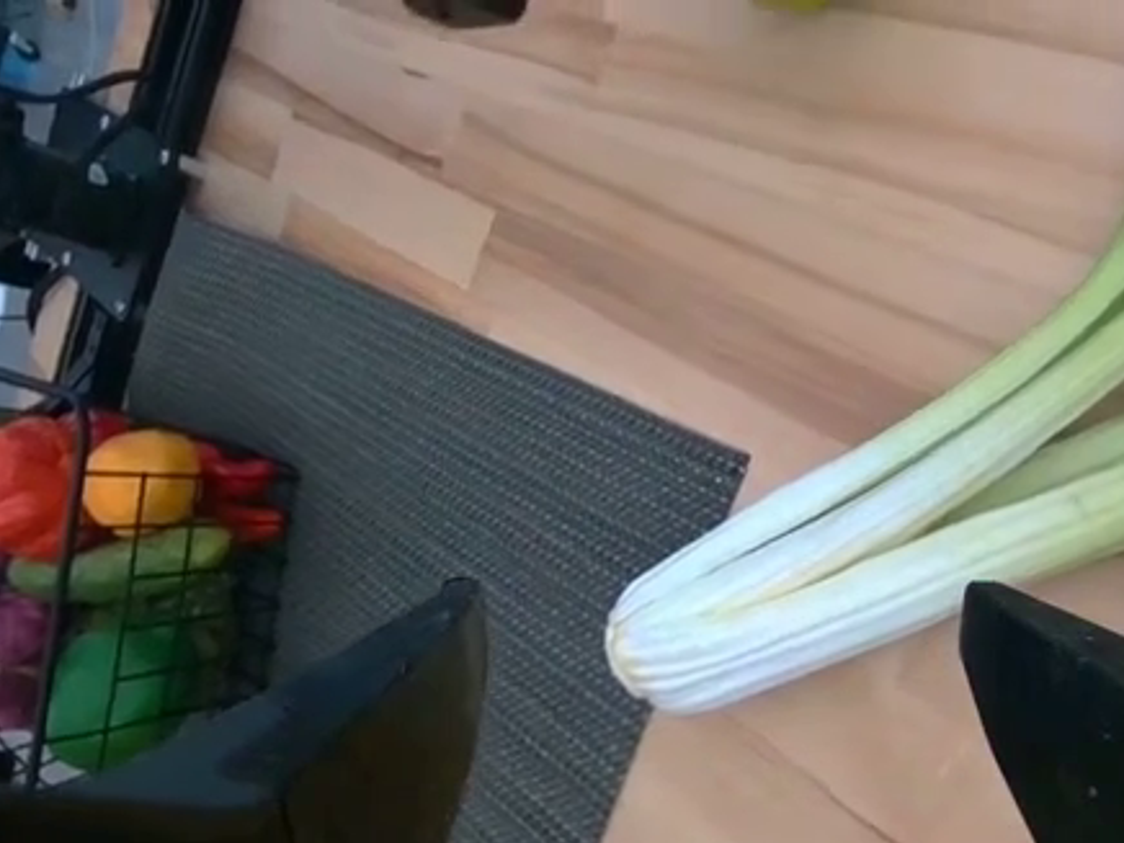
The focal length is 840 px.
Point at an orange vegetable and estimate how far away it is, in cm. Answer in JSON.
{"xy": [9, 462], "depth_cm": 43.9}
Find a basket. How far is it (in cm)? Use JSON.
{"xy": [112, 643], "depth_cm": 42.2}
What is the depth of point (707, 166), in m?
0.344
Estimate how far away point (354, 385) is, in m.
0.463
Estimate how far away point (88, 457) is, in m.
0.412
